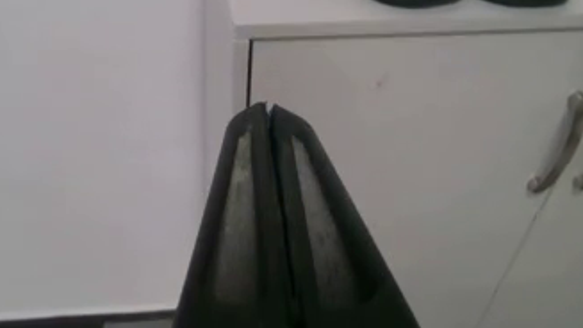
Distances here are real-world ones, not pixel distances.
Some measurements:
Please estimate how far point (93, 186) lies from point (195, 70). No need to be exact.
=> Roughly 20 cm in a straight line.
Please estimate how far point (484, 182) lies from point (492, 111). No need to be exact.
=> Roughly 6 cm in a straight line.
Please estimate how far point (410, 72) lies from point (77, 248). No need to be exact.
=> Roughly 56 cm in a straight line.
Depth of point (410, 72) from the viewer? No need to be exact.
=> I'd estimate 34 cm.
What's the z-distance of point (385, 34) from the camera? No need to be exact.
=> Roughly 32 cm.
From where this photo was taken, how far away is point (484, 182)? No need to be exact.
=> Close to 42 cm.
